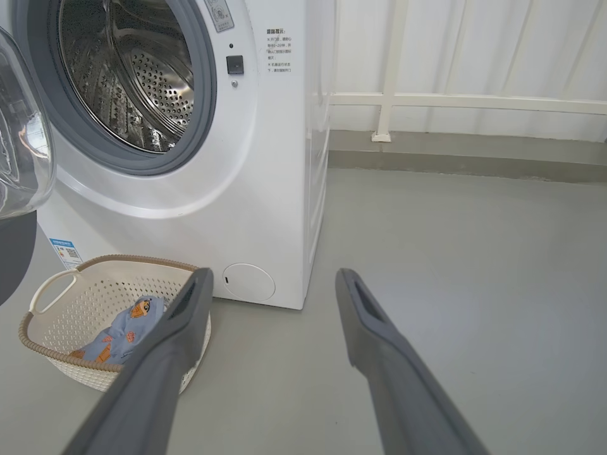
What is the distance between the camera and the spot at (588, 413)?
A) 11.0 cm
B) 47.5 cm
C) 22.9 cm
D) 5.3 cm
B
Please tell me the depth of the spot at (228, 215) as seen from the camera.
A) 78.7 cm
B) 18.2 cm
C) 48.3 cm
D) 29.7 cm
C
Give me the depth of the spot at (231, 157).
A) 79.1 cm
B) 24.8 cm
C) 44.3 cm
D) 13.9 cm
C
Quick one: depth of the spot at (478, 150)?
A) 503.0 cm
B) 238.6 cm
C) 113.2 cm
C
